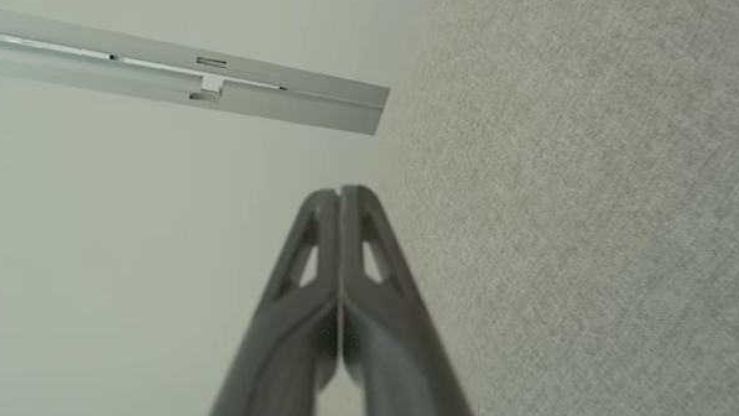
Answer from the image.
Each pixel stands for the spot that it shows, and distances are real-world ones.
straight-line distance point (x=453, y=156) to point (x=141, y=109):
0.55 m
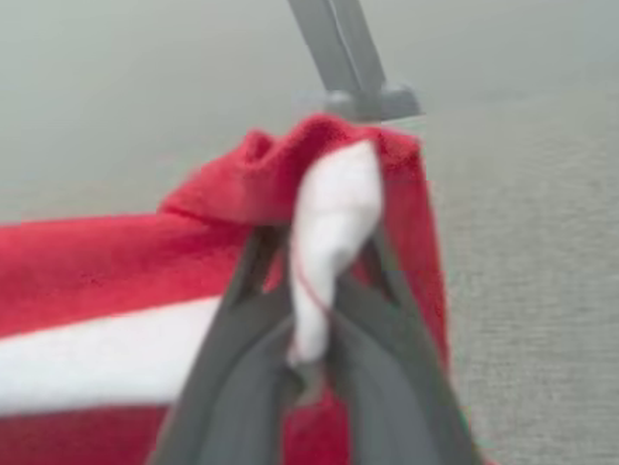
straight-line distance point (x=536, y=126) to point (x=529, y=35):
0.33 m
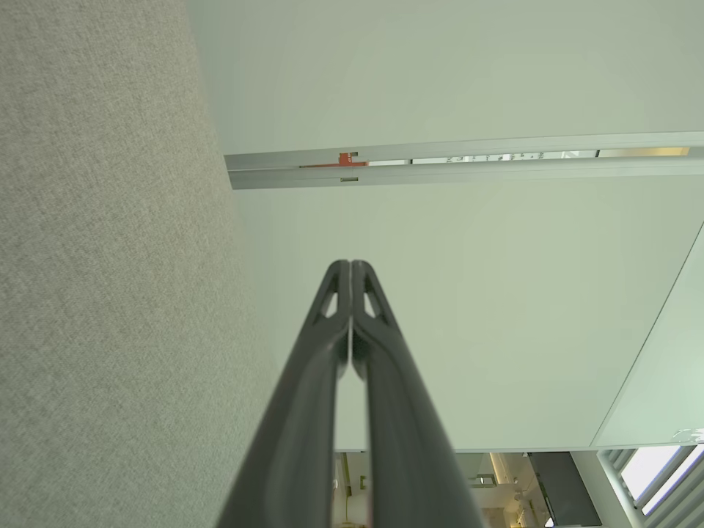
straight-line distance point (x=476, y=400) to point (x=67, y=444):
1.07 m
